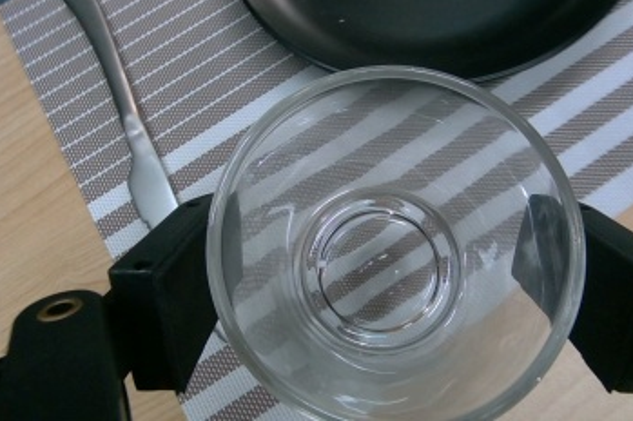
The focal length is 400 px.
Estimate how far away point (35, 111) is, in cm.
22.2
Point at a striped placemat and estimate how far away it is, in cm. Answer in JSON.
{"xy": [214, 86], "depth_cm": 21.2}
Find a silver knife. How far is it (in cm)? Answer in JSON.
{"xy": [129, 122], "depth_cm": 20.9}
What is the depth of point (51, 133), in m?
0.218
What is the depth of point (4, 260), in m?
0.203
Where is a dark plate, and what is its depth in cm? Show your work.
Pixel: (432, 20)
Opposite edges: (271, 33), (583, 33)
Size in pixels = 583 - 271 = 312 px
True size: about 14.0 cm
Distance = focal length * true size / size in pixels = 400 * 14.0 / 312 = 17.9 cm
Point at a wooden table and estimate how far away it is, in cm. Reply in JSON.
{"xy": [13, 195], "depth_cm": 21.1}
